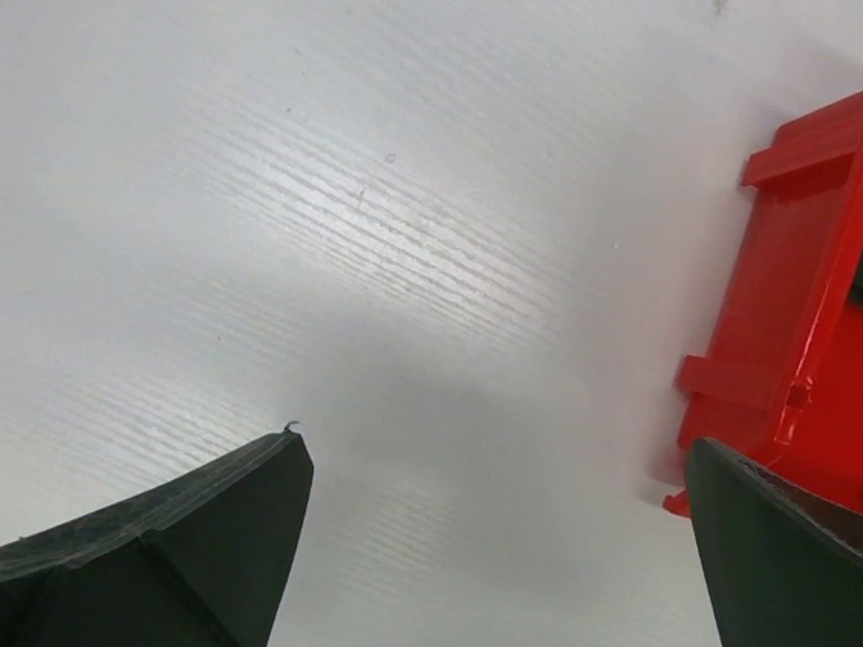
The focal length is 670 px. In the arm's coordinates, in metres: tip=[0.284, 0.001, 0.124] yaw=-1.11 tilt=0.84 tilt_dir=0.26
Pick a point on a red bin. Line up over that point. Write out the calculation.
Red bin: at (776, 352)
Where the gripper would land: (443, 395)
Error right in the image ≈ 0.109 m
Error up in the image ≈ 0.019 m
Image right, in the arm's axes = (cos(yaw), sin(yaw)) = (cos(-1.11), sin(-1.11)) = (0.445, -0.896)
Image up, in the arm's axes = (-sin(yaw), cos(yaw)) = (0.896, 0.445)
Move = error right * image right + error up * image up = 0.109 * (0.445, -0.896) + 0.019 * (0.896, 0.445) = (0.066, -0.089) m
New position = tip + move = (0.284, 0.001) + (0.066, -0.089) = (0.350, -0.088) m
Distance to move = sqrt(0.066^2 + (-0.089)^2) = 0.111 m
Lined up before the move (within 0.02 m)? 0.111 >= 0.02, so no
